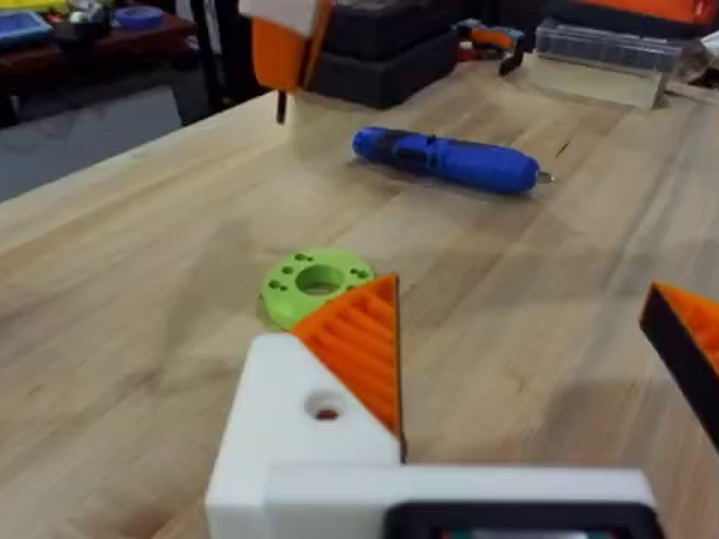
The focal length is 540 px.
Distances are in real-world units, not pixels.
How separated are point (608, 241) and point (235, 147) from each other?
43.2cm

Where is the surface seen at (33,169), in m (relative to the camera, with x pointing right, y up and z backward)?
(-0.810, 0.248, -1.421)

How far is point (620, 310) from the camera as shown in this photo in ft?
1.38

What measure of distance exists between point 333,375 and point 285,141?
1.860 feet

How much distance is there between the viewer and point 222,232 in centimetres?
52.0

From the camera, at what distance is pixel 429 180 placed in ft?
1.94

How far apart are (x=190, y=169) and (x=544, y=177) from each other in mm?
390

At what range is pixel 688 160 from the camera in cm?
62.2

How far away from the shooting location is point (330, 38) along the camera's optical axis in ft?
2.42

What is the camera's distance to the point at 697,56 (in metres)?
0.81

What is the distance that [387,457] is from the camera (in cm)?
12.3

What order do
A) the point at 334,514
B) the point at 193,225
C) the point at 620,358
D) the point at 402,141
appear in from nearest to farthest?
the point at 334,514, the point at 620,358, the point at 193,225, the point at 402,141

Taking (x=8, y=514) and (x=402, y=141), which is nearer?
(x=8, y=514)

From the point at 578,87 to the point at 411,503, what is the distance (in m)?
0.81

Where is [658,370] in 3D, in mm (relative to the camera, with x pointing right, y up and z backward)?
(211, -71, -371)

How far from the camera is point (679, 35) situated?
26.98 inches

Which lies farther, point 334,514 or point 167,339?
point 167,339

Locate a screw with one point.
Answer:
[280,104]
